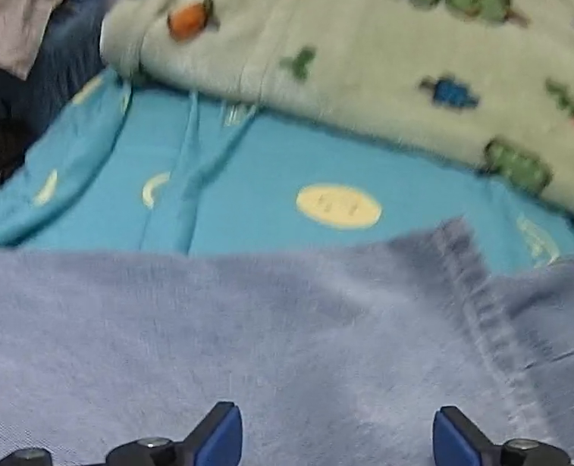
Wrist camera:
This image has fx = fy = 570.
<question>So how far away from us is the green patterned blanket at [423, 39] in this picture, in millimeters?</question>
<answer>approximately 570 millimeters</answer>
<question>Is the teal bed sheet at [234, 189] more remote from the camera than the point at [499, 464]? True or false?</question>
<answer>true</answer>
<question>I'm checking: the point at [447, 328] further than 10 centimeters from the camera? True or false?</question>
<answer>true</answer>
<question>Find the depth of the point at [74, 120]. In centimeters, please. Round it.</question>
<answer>approximately 57 centimeters</answer>
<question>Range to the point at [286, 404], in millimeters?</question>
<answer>approximately 203 millimeters</answer>
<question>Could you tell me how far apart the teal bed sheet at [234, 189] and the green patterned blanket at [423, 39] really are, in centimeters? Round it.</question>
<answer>approximately 28 centimeters</answer>
